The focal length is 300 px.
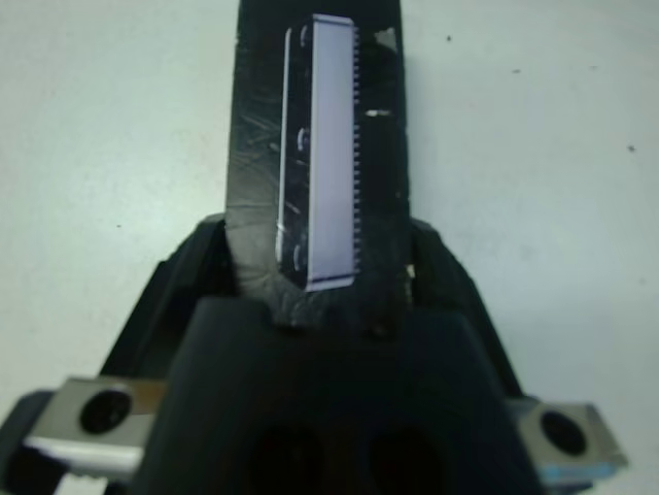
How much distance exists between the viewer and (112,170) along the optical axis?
0.107 meters

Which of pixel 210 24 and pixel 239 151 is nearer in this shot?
pixel 239 151

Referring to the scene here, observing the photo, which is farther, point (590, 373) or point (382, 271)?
point (590, 373)

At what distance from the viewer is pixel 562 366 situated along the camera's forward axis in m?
0.120

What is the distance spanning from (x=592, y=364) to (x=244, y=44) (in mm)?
179

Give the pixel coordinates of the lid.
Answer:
(330, 155)

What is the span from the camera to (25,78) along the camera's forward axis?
106 mm

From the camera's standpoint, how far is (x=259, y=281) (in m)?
0.085

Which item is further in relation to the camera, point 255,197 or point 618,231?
point 618,231

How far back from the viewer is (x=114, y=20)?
112 millimetres

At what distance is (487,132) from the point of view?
4.88 inches

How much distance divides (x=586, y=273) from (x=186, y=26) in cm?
18.8

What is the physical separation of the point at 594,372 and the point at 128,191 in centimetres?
19.5

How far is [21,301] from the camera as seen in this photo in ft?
0.328

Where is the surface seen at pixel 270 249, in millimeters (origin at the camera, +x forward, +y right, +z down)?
(87, -13, 0)

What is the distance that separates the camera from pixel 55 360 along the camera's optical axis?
0.099 m

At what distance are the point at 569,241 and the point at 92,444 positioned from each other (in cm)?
16.3

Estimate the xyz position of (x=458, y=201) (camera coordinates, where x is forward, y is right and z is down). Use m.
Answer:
(0.120, 0.057, -0.019)
